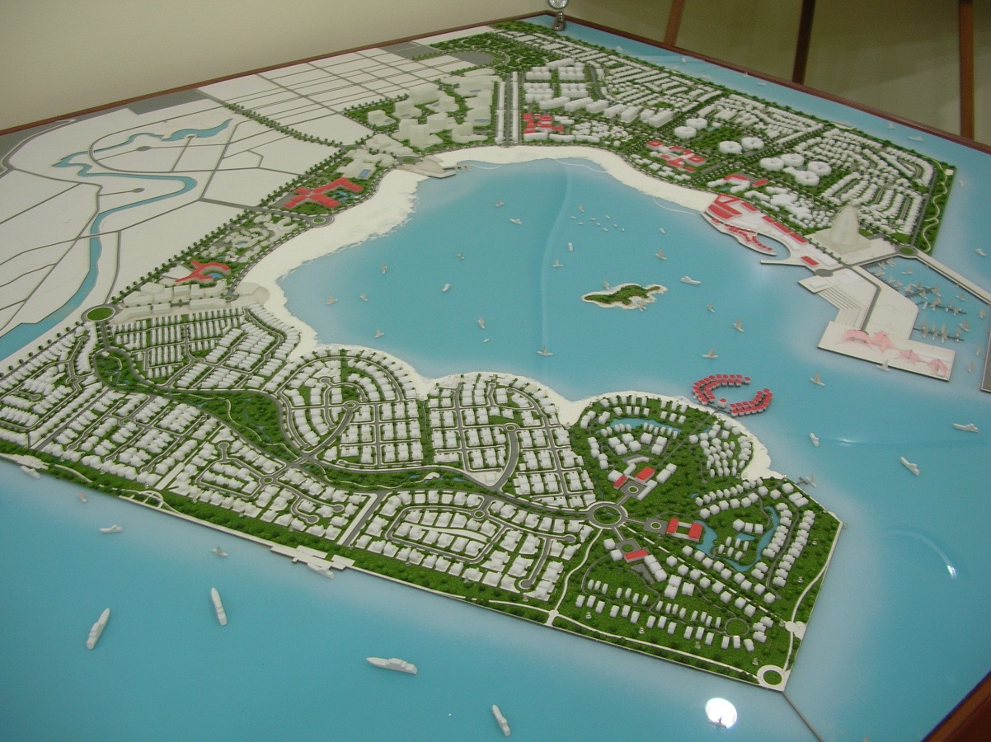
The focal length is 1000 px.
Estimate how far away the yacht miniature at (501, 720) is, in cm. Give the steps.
Endpoints: (493, 704), (509, 735)
Physical size ≈ 3.6 cm
Size in the image = √((509 − 493)² + (735 − 704)²) = 35 px
Distance from the camera = focal length × physical size ÷ size in the image = 1000 × 3.6 ÷ 35 = 102.9 cm
